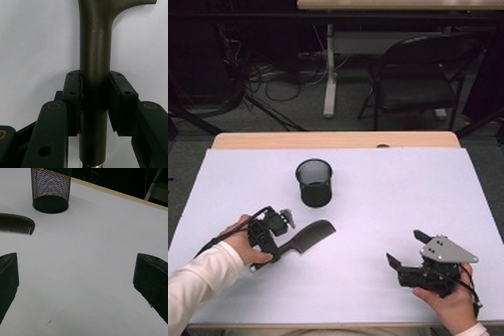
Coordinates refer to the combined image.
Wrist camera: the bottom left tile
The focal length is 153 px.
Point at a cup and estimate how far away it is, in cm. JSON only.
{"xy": [50, 189], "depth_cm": 29.1}
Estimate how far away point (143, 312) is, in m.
0.173
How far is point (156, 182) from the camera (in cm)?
136.9
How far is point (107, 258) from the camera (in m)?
0.235
